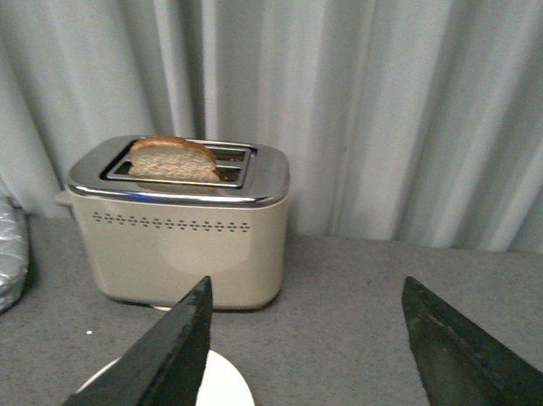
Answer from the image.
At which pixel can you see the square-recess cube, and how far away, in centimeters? Not found.
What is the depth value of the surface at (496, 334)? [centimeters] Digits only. 45.3
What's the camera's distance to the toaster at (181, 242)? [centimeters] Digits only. 38.8
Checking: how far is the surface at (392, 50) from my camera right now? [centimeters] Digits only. 48.3
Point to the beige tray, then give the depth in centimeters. Beige tray not found.
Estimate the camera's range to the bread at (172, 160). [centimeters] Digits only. 37.8
